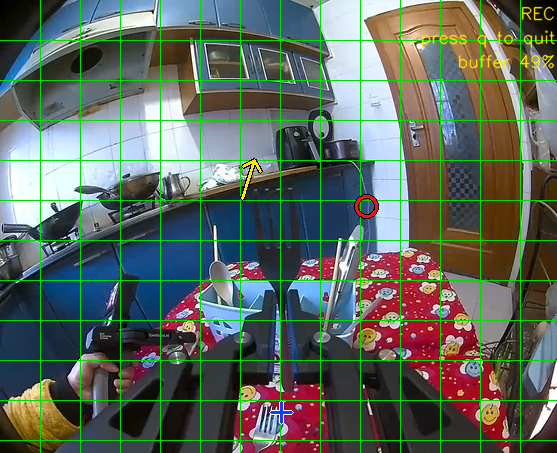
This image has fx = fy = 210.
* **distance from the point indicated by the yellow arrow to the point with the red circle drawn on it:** 86.0 cm.
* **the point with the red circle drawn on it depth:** 143.4 cm.
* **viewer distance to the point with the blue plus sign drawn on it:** 18.1 cm.
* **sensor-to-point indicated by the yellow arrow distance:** 139.5 cm.
